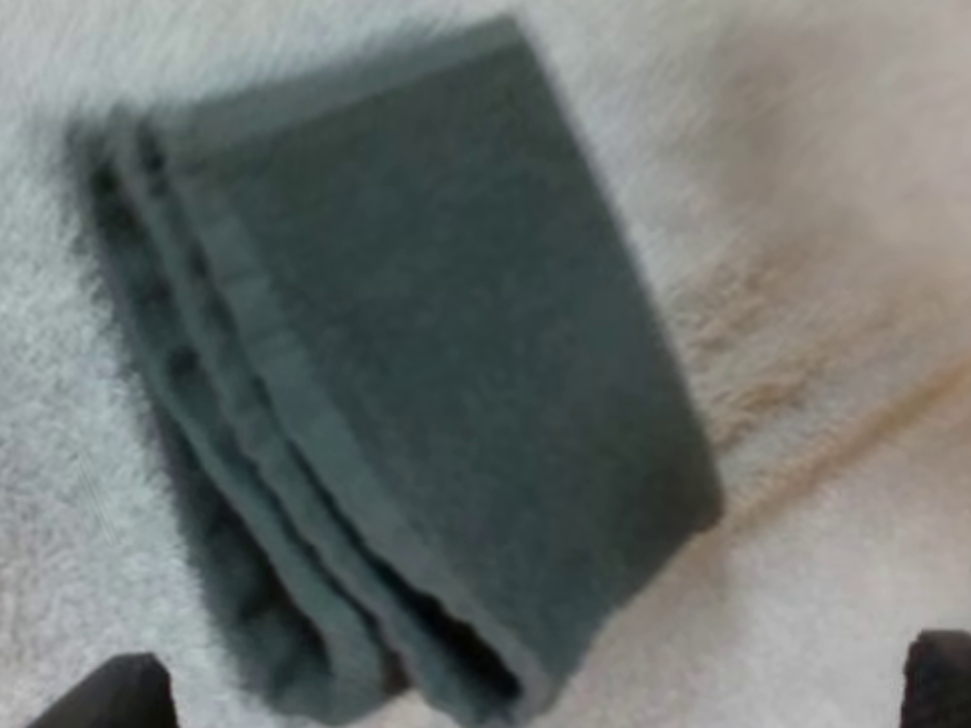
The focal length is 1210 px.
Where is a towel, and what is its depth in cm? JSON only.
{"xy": [408, 366], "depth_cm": 30.6}
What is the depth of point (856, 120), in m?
0.47
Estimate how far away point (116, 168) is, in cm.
27.3
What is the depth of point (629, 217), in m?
0.38
